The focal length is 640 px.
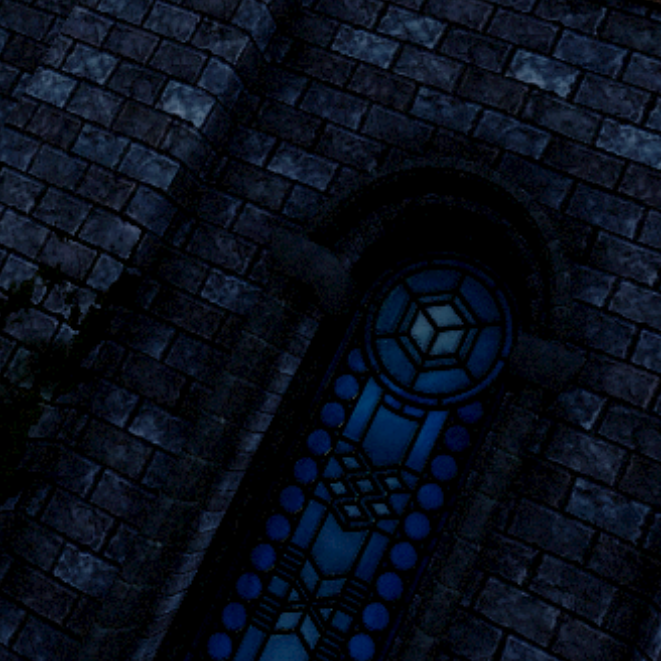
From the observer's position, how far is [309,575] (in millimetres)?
3424

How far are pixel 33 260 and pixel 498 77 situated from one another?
249cm

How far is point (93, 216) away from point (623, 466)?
9.10ft

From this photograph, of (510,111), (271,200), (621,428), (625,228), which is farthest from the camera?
(271,200)

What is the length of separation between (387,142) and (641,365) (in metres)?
1.70

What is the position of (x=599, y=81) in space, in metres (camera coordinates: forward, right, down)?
(3.13, 1.38, -1.26)

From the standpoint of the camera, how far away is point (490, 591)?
2749mm

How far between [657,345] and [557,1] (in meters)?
1.90

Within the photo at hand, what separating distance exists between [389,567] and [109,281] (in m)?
1.99

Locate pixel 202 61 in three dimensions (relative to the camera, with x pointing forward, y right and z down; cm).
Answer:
(341, -61, -134)

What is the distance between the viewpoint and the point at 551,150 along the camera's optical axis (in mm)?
3120

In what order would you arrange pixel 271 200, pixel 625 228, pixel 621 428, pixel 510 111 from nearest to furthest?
1. pixel 621 428
2. pixel 625 228
3. pixel 510 111
4. pixel 271 200

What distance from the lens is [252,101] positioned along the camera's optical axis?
363 centimetres

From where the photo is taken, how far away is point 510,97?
324 cm

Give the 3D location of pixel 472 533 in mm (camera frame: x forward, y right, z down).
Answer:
(2569, 595, 835)

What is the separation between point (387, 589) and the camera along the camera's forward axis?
3297 mm

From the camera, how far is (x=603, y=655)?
2565 mm

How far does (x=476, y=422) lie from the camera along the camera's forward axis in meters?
3.36

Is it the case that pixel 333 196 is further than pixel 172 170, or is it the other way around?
pixel 172 170

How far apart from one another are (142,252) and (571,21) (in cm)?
249

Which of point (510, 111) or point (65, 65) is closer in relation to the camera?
point (510, 111)

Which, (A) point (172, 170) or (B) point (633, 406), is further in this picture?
(A) point (172, 170)

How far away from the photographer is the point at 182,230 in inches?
140
